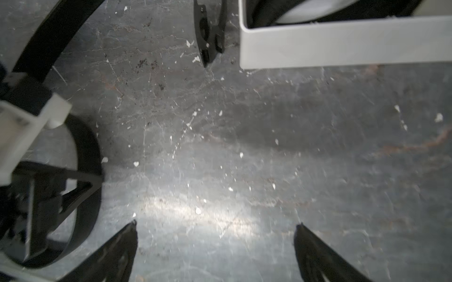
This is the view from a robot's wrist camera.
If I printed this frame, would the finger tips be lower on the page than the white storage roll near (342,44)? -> yes
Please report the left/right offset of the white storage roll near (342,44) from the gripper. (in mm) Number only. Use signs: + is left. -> -132
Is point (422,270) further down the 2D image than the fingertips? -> yes
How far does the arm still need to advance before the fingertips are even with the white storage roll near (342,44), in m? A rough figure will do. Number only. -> 0.14
